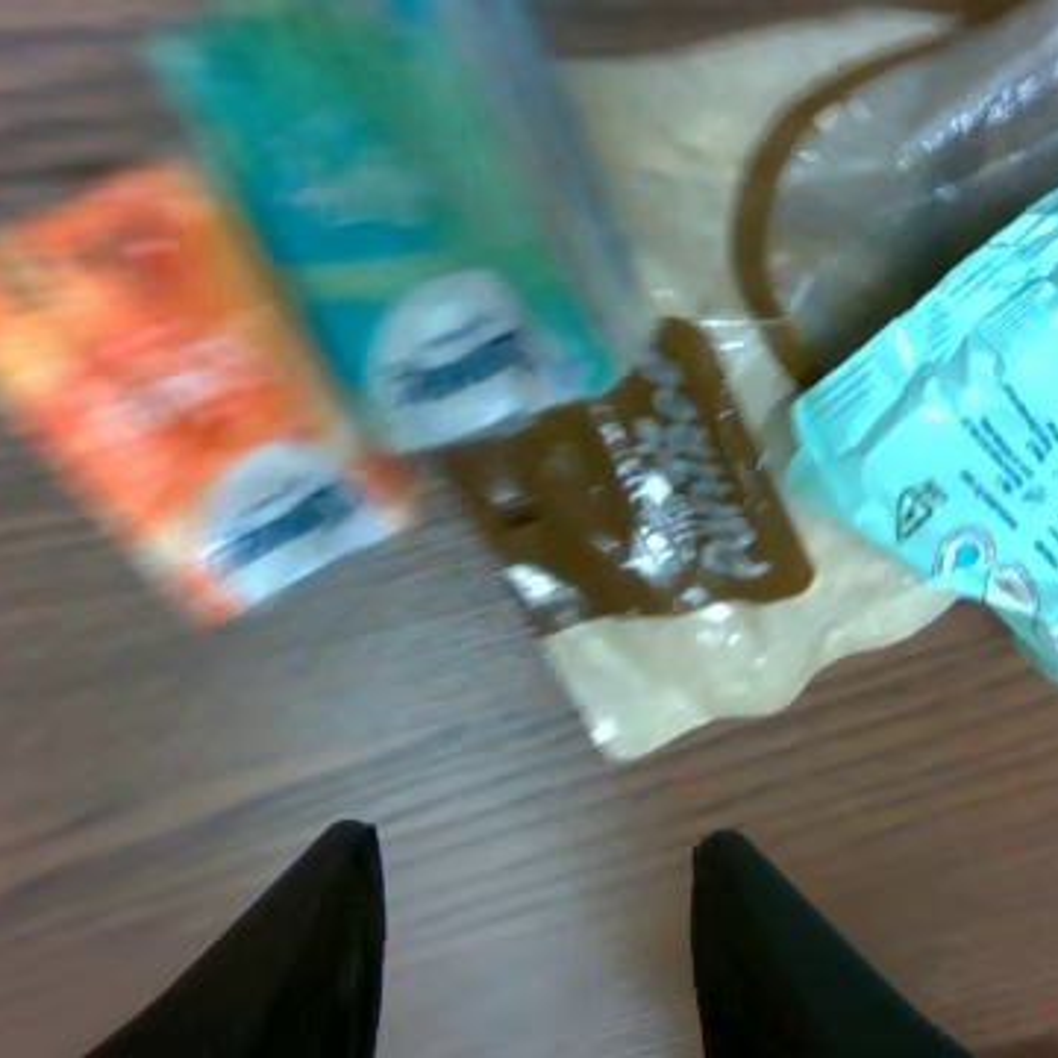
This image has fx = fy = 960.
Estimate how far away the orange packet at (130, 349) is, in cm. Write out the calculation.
Real span ≈ 7.3 cm
Opposite edges: (43, 215), (284, 587)
Apparent span = √((284 − 43)² + (587 − 215)²) = 443 px
Distance = focal length × real span / apparent span = 960 × 7.3 / 443 = 15.8 cm
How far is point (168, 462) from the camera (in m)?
0.161
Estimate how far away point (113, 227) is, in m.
0.144
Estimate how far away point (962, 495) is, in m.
0.165
